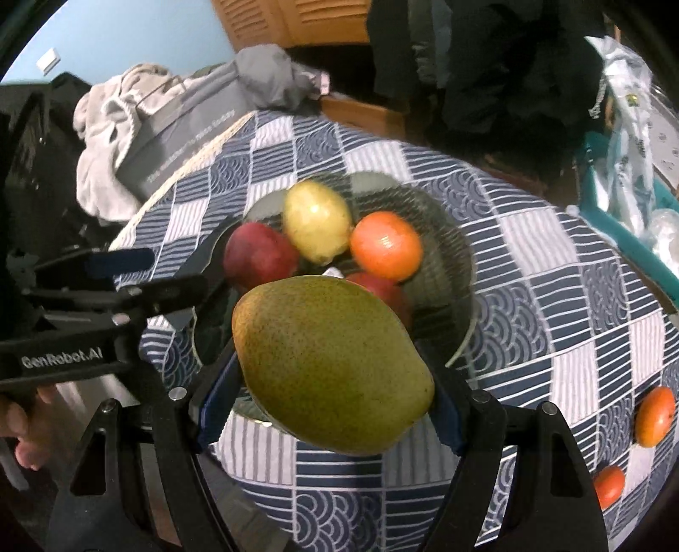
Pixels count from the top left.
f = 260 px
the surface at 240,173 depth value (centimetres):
37.7
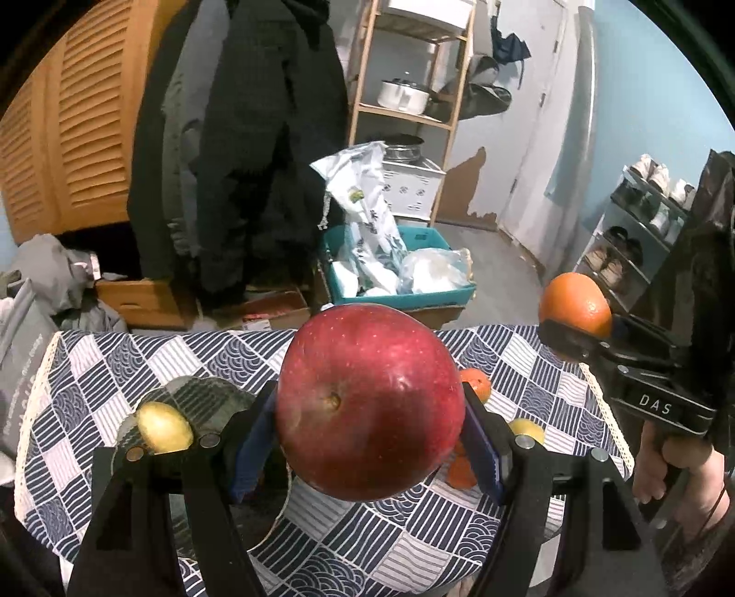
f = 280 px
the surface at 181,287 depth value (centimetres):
73.0
